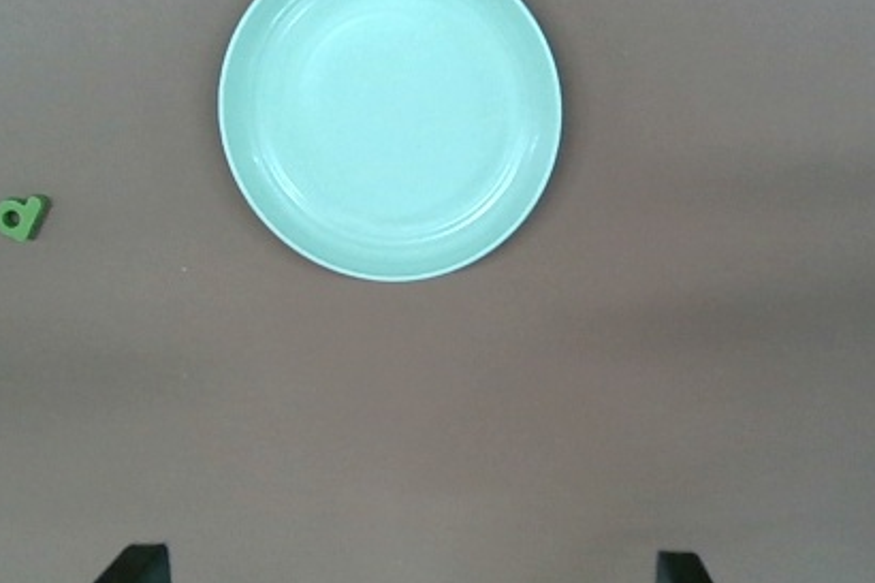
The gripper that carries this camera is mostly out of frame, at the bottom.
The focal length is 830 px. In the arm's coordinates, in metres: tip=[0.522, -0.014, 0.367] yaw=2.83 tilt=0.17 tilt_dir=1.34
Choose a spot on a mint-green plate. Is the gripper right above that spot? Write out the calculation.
Mint-green plate: at (391, 82)
Spot straight below the gripper: (443, 200)
Error right in the image ~ -0.030 m
Error up in the image ~ 0.072 m
Image right, in the arm's axes = (cos(yaw), sin(yaw)) = (cos(2.83), sin(2.83)) = (-0.952, 0.307)
Image up, in the arm's axes = (-sin(yaw), cos(yaw)) = (-0.307, -0.952)
Move = error right * image right + error up * image up = -0.030 * (-0.952, 0.307) + 0.072 * (-0.307, -0.952) = (0.006, -0.078) m
Target = tip + move = (0.522, -0.014) + (0.006, -0.078) = (0.528, -0.092) m
Distance to move = sqrt(0.006**2 + (-0.078)**2) = 0.078 m
Lined up (within 0.02 m)? 0.078 >= 0.02, so no
